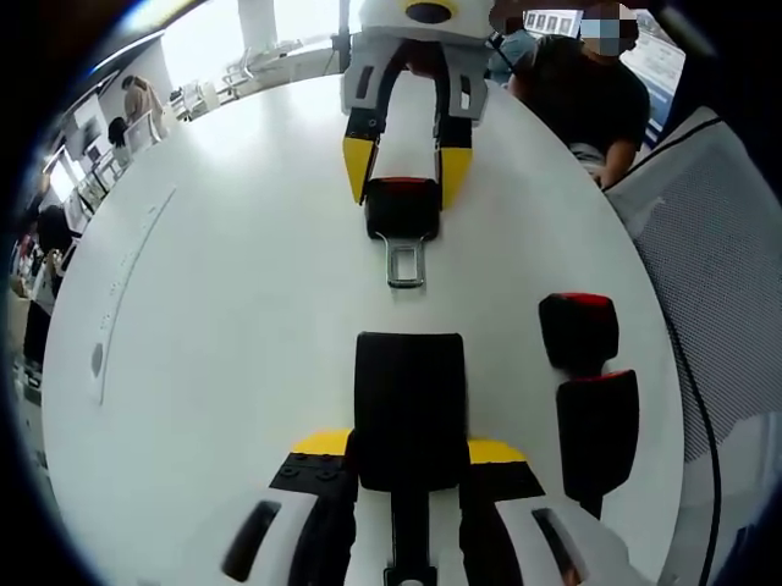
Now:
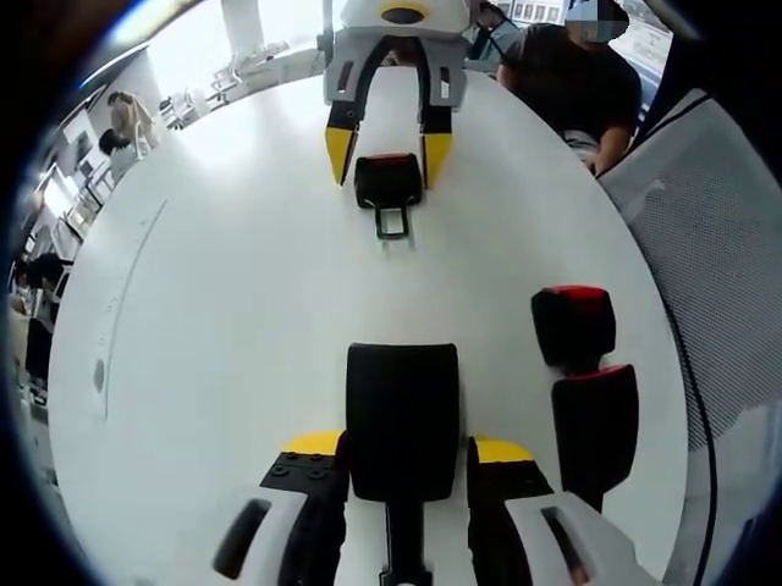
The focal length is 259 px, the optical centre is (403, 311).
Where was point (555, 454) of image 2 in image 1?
[558, 455]
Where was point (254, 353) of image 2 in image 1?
[262, 347]
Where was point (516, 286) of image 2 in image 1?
[523, 294]
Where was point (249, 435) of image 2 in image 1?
[254, 429]
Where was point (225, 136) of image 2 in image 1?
[237, 131]
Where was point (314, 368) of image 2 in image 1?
[324, 363]
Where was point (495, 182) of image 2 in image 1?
[504, 190]
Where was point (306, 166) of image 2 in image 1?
[319, 165]
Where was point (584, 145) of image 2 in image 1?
[590, 158]
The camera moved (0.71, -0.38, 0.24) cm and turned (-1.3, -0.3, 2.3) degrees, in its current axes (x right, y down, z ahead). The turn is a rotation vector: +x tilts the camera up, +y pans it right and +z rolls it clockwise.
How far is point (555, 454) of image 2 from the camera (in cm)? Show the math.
In image 1: (558, 455)
Lens distortion: too large to triangulate
Depth ≈ 11.4 cm
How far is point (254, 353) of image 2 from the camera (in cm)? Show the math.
In image 1: (262, 347)
Lens distortion: too large to triangulate
Depth ≈ 13.6 cm
